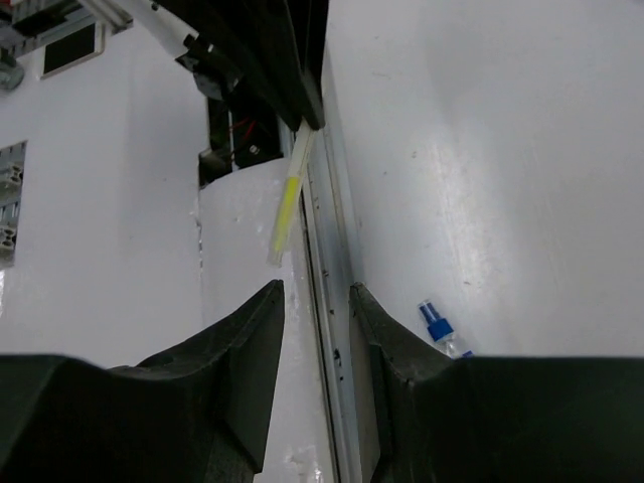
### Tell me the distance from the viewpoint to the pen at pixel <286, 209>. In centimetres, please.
Approximately 20.7 cm.

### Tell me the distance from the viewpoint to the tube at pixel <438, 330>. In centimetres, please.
Approximately 39.2 cm.

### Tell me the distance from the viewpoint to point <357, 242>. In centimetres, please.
Approximately 46.9 cm.

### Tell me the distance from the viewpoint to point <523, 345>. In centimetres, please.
Approximately 38.6 cm.

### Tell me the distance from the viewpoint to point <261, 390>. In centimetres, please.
Approximately 10.0 cm.

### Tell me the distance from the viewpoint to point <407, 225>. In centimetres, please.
Approximately 45.5 cm.

